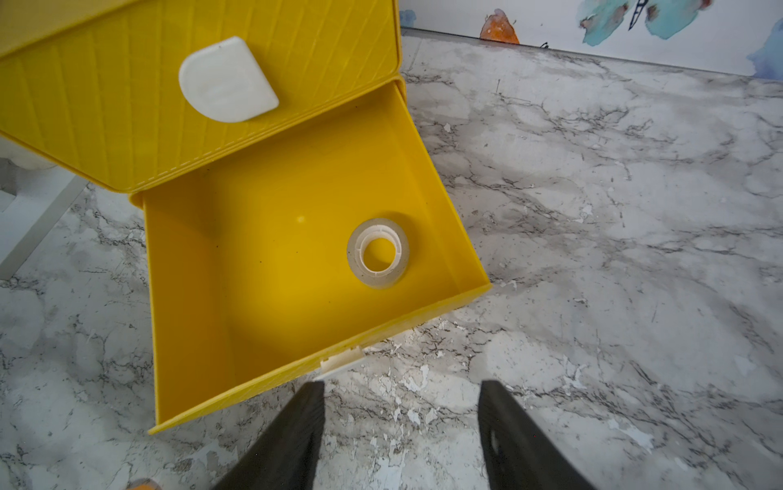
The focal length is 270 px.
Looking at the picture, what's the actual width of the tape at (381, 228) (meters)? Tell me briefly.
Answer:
Just about 0.045 metres.
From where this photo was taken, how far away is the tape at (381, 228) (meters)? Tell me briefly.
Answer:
Maybe 0.203 metres.
